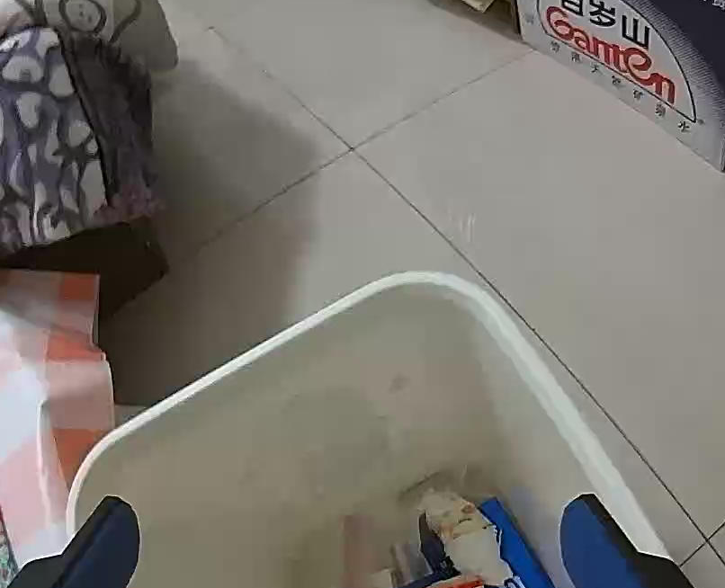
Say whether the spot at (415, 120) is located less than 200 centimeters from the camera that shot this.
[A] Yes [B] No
A
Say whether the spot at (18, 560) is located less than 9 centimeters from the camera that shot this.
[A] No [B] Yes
A
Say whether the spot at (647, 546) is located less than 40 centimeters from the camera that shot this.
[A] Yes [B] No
A
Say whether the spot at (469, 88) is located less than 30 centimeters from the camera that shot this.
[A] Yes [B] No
B
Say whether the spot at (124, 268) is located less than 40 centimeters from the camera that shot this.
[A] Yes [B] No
B
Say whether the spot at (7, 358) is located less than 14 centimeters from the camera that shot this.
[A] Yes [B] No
B
